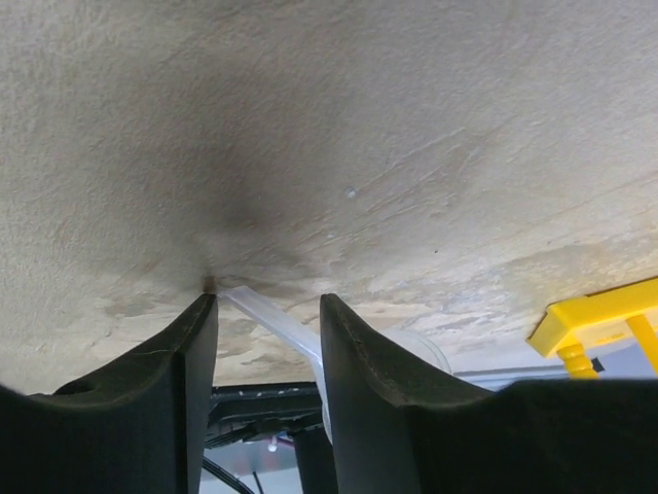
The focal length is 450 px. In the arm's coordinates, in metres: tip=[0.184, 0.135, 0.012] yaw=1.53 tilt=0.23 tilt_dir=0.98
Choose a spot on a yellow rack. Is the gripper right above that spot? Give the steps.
Yellow rack: at (654, 306)
Spot straight below the gripper: (266, 288)
Error right in the picture ≈ 0.194 m
Error up in the picture ≈ -0.066 m
Picture right, in the arm's axes = (cos(yaw), sin(yaw)) = (cos(1.53), sin(1.53)) = (0.041, 0.999)
Picture up, in the arm's axes = (-sin(yaw), cos(yaw)) = (-0.999, 0.041)
Move = error right × picture right + error up × picture up = 0.194 × (0.041, 0.999) + (-0.066) × (-0.999, 0.041) = (0.074, 0.191) m
Target = tip + move = (0.184, 0.135) + (0.074, 0.191) = (0.258, 0.326) m
Distance to move = √(0.074² + 0.191²) = 0.205 m
Lined up (within 0.02 m)? 0.205 ≥ 0.02, so no
